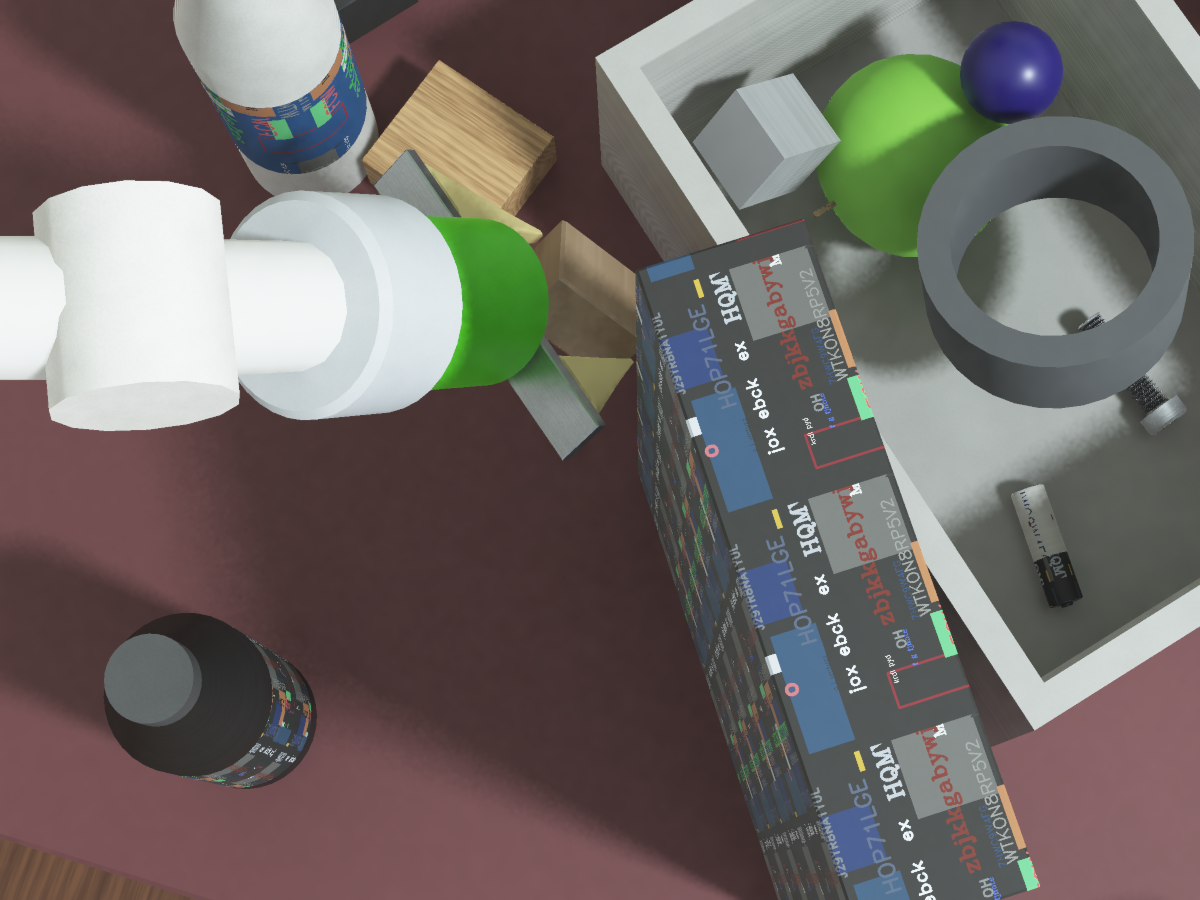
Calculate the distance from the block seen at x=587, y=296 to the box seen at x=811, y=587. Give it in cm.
About 23.0 cm.
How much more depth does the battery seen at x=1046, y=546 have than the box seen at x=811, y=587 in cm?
About 28.1 cm.
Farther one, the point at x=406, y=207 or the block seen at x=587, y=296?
The block seen at x=587, y=296.
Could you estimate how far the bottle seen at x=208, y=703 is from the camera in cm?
About 70.5 cm.
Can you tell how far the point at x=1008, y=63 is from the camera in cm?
About 78.5 cm.
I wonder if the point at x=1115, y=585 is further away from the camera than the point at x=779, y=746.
Yes.
